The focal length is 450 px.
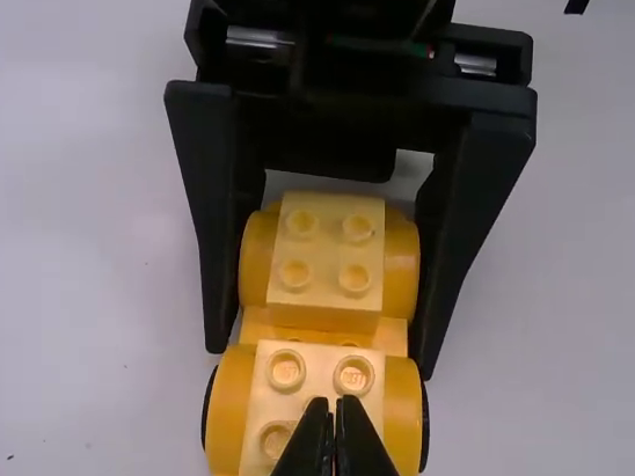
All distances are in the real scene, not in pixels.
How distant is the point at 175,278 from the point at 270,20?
9.9cm

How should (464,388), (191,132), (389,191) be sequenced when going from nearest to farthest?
(191,132) → (464,388) → (389,191)

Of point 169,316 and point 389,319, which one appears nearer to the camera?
point 389,319

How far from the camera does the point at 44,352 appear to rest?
0.518 ft

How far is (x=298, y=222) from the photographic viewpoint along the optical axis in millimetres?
137

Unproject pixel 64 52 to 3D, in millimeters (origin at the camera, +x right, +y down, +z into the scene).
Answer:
(-144, -105, 264)

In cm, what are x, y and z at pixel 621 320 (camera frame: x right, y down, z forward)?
(11.3, 3.0, 16.2)

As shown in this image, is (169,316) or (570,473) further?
(169,316)

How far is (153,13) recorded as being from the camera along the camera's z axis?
288 mm

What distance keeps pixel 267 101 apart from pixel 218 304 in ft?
0.20

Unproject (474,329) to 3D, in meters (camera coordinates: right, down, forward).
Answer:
(0.057, 0.033, 0.161)

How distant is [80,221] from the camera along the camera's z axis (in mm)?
192

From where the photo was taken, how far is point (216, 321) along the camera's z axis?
0.14m

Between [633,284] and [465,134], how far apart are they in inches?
4.19

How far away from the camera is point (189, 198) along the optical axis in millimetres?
131

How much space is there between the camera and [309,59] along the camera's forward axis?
12.5cm

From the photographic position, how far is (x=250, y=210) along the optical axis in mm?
156

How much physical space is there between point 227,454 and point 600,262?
158 mm

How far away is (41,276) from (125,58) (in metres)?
0.14

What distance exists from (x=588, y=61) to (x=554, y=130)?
6.9 cm

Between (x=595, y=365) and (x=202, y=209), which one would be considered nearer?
(x=202, y=209)

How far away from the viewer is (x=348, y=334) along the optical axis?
13.2cm

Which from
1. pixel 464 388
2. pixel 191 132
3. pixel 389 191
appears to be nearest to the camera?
pixel 191 132
